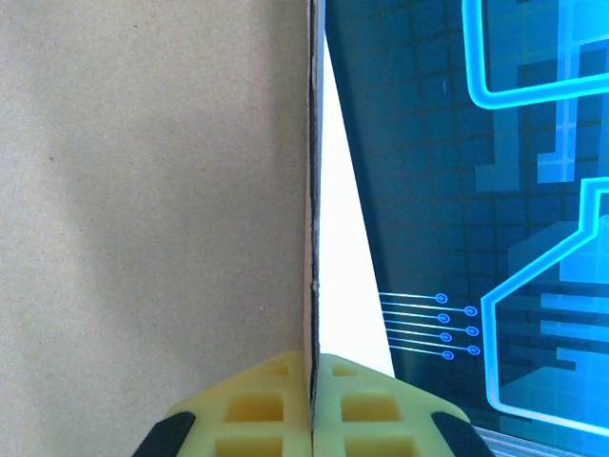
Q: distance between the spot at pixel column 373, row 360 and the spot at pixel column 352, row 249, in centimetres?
18.3

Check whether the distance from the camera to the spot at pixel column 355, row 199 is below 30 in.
Yes

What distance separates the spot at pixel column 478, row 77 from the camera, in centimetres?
39.0

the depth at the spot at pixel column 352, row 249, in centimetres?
48.4

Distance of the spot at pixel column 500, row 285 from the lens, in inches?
19.2

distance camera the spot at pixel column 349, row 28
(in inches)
16.7

